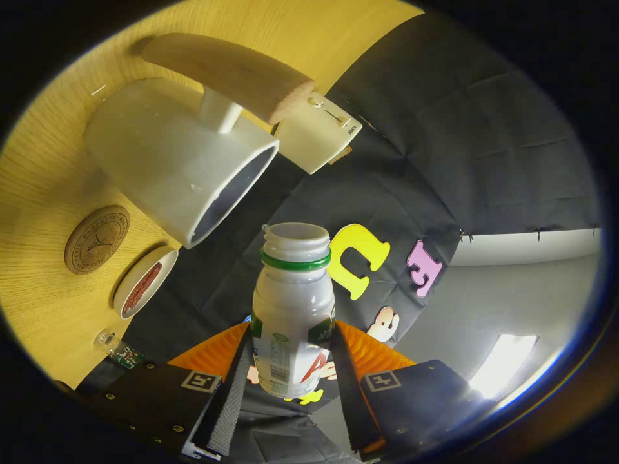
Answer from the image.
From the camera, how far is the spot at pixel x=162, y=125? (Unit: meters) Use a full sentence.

Relative to the camera, the spot at pixel x=162, y=125 sits at a depth of 0.070 m.

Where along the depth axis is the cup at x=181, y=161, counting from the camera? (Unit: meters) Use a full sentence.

The camera is separated from the cup at x=181, y=161 by 0.076 m.

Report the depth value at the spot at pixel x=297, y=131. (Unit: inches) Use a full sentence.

In camera coordinates, the spot at pixel x=297, y=131 has a depth of 18.4 in.

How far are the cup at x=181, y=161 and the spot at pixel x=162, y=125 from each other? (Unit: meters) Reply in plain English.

Straight-line distance, the cup at x=181, y=161 to the spot at pixel x=162, y=125: 0.028 m.

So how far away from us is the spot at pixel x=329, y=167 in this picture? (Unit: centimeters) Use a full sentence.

Looking through the camera, the spot at pixel x=329, y=167 is about 94.1 cm away.

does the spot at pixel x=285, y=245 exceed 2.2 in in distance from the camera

yes

